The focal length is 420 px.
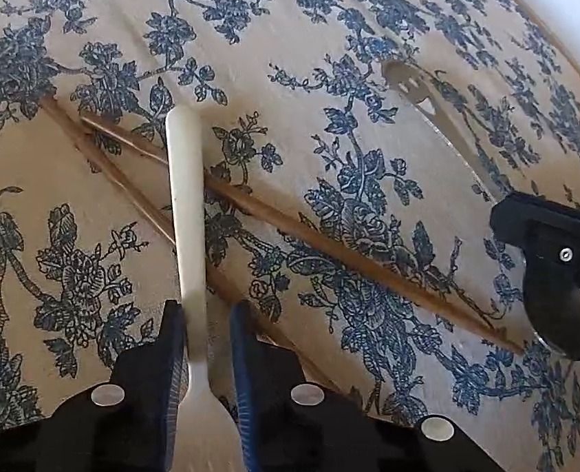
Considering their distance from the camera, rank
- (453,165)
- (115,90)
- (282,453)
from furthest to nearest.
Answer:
(453,165) → (115,90) → (282,453)

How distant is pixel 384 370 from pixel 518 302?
0.081m

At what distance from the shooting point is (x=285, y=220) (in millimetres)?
153

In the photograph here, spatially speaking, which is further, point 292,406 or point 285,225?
point 285,225

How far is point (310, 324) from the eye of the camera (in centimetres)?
14.4

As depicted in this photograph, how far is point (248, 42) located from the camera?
0.634ft

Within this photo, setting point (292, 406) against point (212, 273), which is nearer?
point (292, 406)

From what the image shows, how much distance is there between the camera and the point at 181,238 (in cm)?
13.5

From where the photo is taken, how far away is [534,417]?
155 mm

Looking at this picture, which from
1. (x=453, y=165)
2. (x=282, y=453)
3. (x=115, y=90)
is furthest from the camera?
(x=453, y=165)

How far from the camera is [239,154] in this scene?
0.164 meters

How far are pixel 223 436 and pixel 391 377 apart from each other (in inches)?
2.46

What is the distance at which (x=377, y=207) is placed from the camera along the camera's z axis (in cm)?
17.3

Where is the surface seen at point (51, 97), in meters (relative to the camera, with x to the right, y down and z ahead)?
(-0.097, -0.057, 0.148)

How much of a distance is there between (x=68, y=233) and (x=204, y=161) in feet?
0.191

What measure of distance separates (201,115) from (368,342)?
0.362 feet

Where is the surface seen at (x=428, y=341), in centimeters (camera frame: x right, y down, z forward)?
(5.5, 4.0, 15.5)

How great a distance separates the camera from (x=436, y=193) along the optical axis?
0.186 meters

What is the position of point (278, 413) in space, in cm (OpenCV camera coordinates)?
(-0.1, 3.5, 8.0)

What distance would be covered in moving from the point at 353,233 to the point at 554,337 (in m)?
0.096

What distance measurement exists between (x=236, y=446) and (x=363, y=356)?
53mm

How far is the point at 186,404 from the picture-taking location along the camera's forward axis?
0.121m
